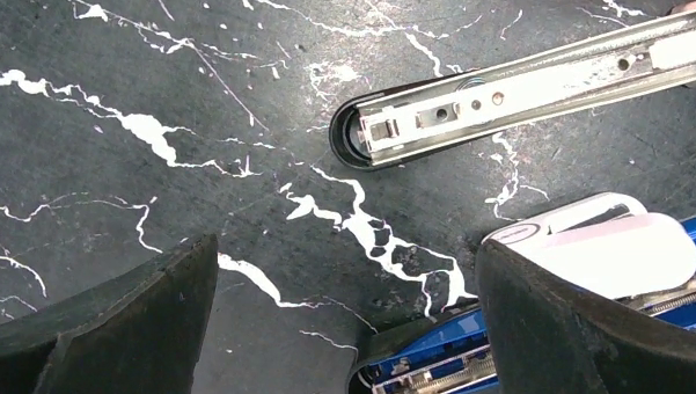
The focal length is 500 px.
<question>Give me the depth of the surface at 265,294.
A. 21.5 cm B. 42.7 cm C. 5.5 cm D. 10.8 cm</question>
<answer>A</answer>
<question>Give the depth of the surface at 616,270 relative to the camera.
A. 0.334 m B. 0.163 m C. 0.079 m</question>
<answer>B</answer>
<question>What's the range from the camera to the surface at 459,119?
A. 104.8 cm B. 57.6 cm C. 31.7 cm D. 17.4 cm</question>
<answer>D</answer>
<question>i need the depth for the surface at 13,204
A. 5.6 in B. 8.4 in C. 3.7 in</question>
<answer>B</answer>
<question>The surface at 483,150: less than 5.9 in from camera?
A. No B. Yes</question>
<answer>A</answer>
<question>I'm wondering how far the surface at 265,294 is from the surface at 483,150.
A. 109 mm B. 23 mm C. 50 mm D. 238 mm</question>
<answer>A</answer>
